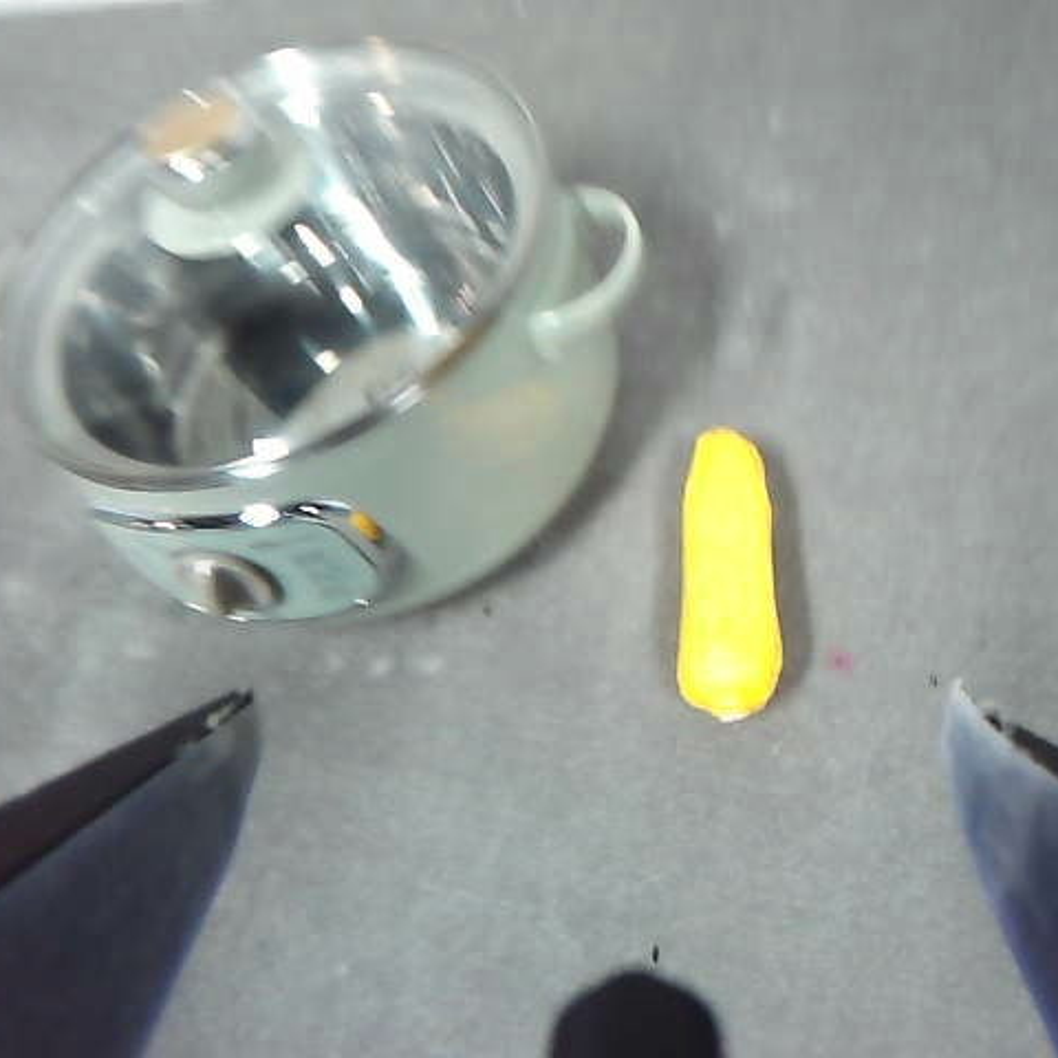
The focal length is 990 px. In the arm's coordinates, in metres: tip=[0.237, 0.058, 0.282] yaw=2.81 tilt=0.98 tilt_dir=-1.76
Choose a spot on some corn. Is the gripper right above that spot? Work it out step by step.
Corn: pixel (728, 574)
Where the gripper would land: (781, 1047)
Gap right in the image ≈ -0.004 m
Gap up in the image ≈ 0.163 m
Image right, in the arm's axes = (cos(yaw), sin(yaw)) = (cos(2.81), sin(2.81)) = (-0.946, 0.326)
Image up, in the arm's axes = (-sin(yaw), cos(yaw)) = (-0.326, -0.946)
Move = gap right × image right + gap up × image up = -0.004 × (-0.946, 0.326) + 0.163 × (-0.326, -0.946) = (-0.049, -0.156) m
Goal = tip + move = (0.237, 0.058) + (-0.049, -0.156) = (0.188, -0.098) m
Length of the move = √((-0.049)² + (-0.156)²) = 0.164 m
Lined up (within 0.02 m)? 0.164 ≥ 0.02, so no
